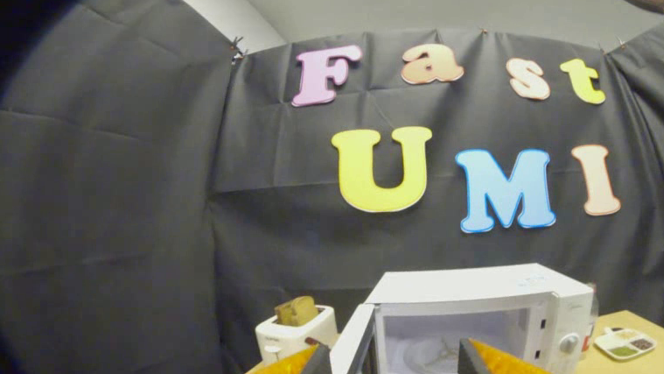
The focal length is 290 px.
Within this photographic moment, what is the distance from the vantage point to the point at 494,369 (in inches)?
3.24

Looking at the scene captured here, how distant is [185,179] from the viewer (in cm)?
92.5

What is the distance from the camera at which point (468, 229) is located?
2.777ft

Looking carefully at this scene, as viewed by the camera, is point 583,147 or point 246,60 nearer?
point 583,147

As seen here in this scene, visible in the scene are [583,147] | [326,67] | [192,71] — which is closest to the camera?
[583,147]

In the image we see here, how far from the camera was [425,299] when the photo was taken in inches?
17.37

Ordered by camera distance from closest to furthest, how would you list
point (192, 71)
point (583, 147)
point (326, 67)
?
point (583, 147) < point (192, 71) < point (326, 67)

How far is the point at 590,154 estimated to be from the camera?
29.53 inches

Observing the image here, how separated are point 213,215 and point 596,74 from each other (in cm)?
190.7

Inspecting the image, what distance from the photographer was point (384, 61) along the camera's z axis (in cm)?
112.1

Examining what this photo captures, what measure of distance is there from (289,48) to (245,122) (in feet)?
1.71

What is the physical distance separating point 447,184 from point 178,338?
3.649ft

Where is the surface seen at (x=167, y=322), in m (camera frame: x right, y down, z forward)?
(-0.572, 0.461, 0.700)

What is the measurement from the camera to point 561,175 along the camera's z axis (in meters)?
0.78

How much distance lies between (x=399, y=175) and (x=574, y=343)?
78.9cm

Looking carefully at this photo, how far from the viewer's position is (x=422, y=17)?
86.59 inches

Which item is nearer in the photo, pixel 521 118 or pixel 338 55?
pixel 521 118

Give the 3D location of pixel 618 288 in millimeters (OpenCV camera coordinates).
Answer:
(1054, 400, 554)

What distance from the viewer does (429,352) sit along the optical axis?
1.809 ft

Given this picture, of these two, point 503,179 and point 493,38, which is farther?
point 493,38

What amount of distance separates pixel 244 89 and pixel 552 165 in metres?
1.35

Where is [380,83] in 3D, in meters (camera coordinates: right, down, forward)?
(0.179, -0.493, 1.086)

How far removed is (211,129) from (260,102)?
0.25m
